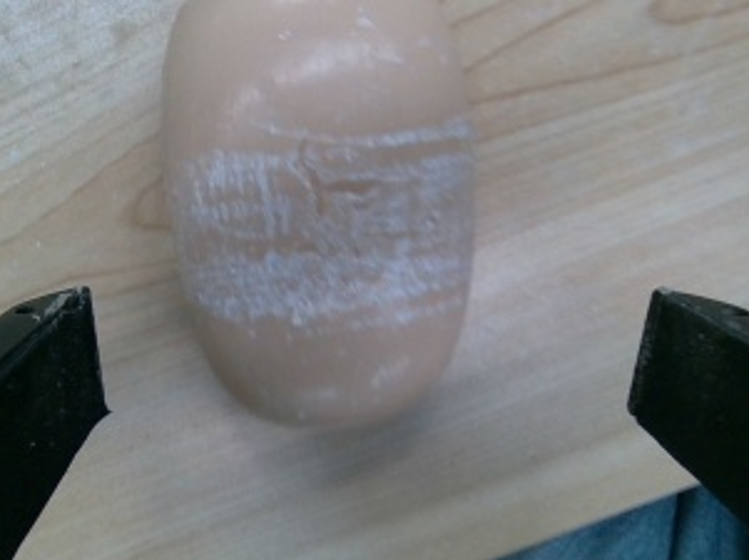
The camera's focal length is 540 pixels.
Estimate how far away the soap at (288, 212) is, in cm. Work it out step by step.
Real size ≈ 5.5 cm
Edges: (170, 212), (471, 212)
Size in the image = 471 − 170 = 301 px
Distance from the camera = focal length × real size ÷ size in the image = 540 × 5.5 ÷ 301 = 9.9 cm
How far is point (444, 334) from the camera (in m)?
0.107
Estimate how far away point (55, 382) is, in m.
0.078
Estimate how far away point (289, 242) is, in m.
0.095
